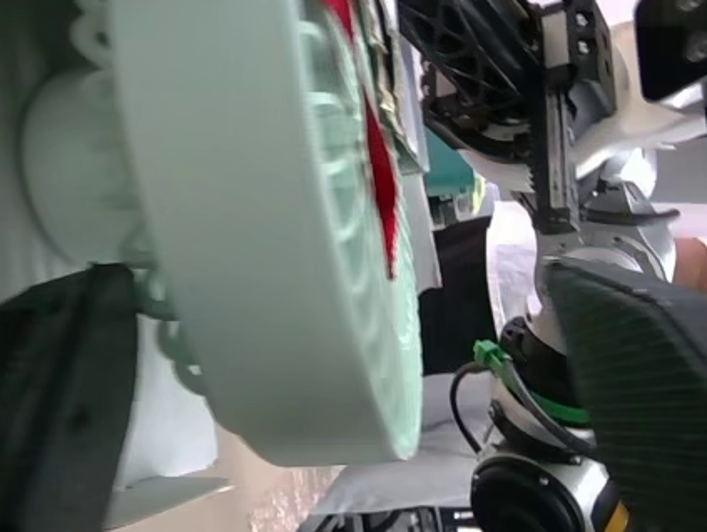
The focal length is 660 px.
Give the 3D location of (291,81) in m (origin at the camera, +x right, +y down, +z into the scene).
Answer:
(-0.006, -0.019, 0.067)

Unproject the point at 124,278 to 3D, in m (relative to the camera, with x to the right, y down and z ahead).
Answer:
(-0.030, 0.002, 0.086)

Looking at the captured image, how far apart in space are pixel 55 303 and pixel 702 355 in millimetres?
71

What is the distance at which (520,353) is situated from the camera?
338mm

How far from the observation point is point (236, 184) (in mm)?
68

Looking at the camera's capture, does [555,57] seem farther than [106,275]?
Yes

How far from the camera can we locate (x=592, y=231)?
0.912 ft

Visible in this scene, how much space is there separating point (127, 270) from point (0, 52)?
6.0cm

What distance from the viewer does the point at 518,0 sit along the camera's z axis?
0.19 metres

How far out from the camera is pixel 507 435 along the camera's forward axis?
0.34 metres

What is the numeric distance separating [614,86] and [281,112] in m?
0.18

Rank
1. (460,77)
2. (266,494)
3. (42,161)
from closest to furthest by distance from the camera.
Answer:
(42,161) → (460,77) → (266,494)

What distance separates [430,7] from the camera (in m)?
0.17

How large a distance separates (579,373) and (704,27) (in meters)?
0.15

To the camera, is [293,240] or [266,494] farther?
[266,494]

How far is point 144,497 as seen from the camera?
157 mm

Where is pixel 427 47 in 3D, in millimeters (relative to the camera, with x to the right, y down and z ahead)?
(21, -62, 187)

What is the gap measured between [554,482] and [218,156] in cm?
30.9

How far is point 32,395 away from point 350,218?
0.04 meters

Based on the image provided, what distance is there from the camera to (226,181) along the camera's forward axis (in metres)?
0.07

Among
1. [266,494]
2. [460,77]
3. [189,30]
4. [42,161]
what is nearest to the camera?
[189,30]

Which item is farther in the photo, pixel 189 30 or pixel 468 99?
pixel 468 99

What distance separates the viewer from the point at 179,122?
67mm
